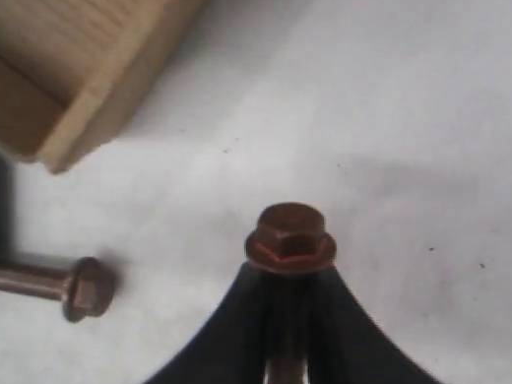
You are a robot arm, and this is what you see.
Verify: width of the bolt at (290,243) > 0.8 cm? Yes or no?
Yes.
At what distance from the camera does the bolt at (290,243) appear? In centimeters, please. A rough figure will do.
Estimated at 10 cm.
